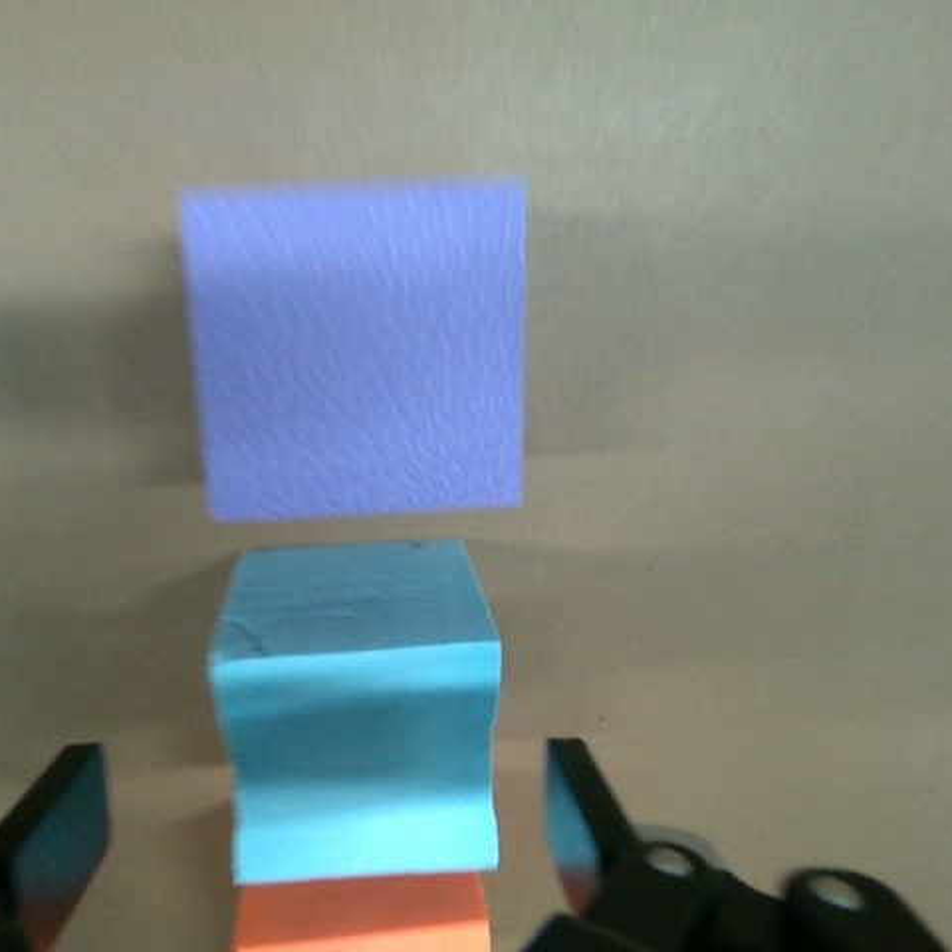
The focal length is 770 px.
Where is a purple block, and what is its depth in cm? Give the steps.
Position in the image: (357, 308)
Opposite edges: (194, 356), (523, 344)
Size in pixels = sqrt((523 - 194)^2 + (356 - 344)^2) = 329 px
Physical size ≈ 5.6 cm
Depth = focal length * physical size / size in pixels = 770 * 5.6 / 329 = 13.1 cm
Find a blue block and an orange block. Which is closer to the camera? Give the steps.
Blue block: pixel (357, 653), depth ≈ 14.4 cm
Orange block: pixel (387, 913), depth ≈ 18.6 cm
Compare the depths: 14.4 < 18.6
Closer: blue block
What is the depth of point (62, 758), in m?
0.14
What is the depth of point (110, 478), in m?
0.20
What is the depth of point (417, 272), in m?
0.13
